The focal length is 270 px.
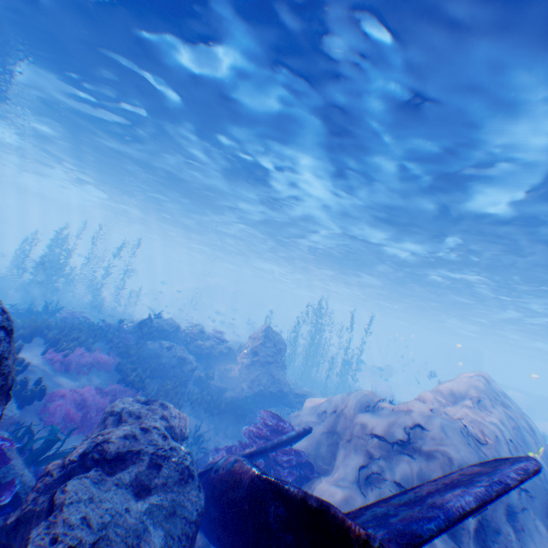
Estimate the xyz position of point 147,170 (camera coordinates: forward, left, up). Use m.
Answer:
(20.56, 9.48, 7.74)

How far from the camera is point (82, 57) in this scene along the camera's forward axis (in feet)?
36.7

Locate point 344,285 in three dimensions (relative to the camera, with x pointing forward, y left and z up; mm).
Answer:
(38438, -9910, -1622)

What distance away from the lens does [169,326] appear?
15273mm

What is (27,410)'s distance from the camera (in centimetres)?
715

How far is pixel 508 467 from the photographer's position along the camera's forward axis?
2736mm

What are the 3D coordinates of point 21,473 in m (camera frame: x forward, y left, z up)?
(4.34, 3.99, -3.15)

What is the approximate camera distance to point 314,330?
80.0ft

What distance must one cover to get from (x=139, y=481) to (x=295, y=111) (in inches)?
453

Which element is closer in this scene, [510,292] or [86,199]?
[510,292]

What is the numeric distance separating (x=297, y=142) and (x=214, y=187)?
933 cm

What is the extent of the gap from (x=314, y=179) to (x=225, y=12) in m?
8.03

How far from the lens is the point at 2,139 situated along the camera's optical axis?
2388 cm

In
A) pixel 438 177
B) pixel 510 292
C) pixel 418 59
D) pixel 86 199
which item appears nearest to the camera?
pixel 418 59

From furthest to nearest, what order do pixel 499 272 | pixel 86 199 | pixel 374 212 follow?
pixel 86 199 → pixel 499 272 → pixel 374 212

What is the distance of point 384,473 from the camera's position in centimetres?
626

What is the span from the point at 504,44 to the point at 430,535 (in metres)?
9.50

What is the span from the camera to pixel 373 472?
637 centimetres

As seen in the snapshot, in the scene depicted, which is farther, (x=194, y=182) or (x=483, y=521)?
(x=194, y=182)

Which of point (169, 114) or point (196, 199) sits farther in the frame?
point (196, 199)

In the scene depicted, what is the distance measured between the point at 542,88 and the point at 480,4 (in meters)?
2.91

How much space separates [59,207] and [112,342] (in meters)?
52.7

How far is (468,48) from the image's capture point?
6.70 m
